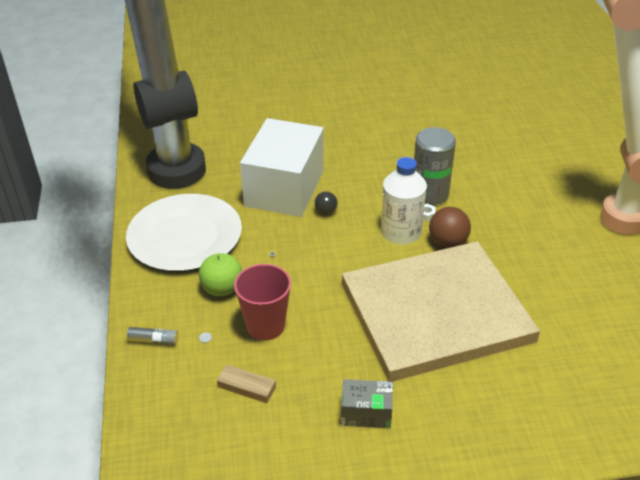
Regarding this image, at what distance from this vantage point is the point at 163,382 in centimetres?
110.4

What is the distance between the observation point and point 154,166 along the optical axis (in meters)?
1.408

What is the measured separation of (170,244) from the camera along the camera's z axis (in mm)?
1304

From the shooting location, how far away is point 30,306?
2.225 metres

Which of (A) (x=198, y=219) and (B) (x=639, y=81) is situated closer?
(B) (x=639, y=81)

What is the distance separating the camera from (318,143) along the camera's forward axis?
1375mm

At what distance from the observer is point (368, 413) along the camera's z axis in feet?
3.365

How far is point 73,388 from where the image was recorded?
2.016 meters

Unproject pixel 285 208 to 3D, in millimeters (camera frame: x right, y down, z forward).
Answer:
(-58, -53, 1354)

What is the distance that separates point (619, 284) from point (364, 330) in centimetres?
40.7

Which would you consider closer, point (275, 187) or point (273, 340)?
point (273, 340)

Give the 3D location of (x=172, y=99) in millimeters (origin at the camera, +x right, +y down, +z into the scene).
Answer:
(-241, -230, 1314)

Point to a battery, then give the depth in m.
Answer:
(152, 335), 1.142 m

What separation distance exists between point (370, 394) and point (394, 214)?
340mm

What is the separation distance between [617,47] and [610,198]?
29.8 centimetres

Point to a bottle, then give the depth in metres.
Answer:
[403,203], 1.248 metres

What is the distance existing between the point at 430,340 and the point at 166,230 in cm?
48.4

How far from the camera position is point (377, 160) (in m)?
1.474

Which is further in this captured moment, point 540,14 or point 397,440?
point 540,14
